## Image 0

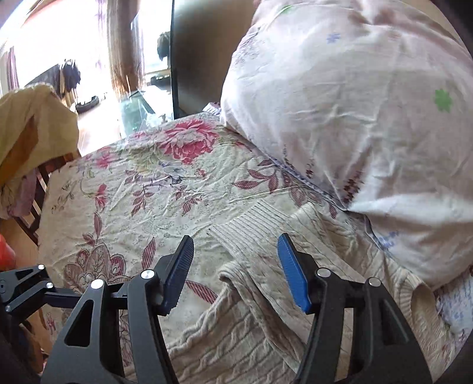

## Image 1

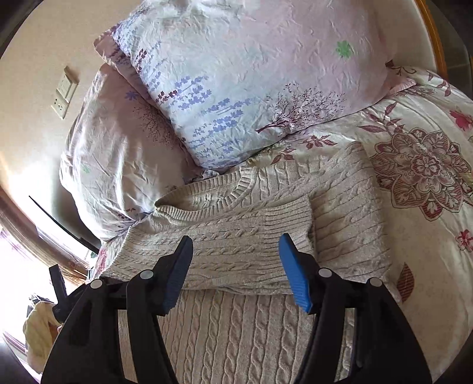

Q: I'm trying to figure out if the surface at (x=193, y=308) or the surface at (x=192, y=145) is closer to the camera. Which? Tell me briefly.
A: That's the surface at (x=193, y=308).
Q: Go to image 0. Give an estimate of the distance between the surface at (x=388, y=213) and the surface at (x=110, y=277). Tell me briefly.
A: Somewhere around 11.6 inches.
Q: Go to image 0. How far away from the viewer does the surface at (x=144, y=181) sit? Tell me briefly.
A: Roughly 9.5 inches.
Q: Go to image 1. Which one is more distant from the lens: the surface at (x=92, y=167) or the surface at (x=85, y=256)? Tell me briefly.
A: The surface at (x=85, y=256) sits farther back.
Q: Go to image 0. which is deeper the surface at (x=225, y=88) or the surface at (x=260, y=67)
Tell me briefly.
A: I'd go with the surface at (x=225, y=88).
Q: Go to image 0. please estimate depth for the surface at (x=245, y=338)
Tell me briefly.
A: 4.5 inches from the camera.
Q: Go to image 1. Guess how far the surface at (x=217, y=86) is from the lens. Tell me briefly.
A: The camera is 7.9 inches from the surface at (x=217, y=86).
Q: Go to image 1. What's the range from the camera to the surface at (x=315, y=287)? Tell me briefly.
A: It's roughly 2.6 inches from the lens.
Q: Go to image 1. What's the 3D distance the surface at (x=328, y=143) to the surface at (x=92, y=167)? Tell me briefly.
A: Around 16.9 inches.
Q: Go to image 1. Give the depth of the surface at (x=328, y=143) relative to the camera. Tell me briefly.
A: I'd say 8.4 inches.
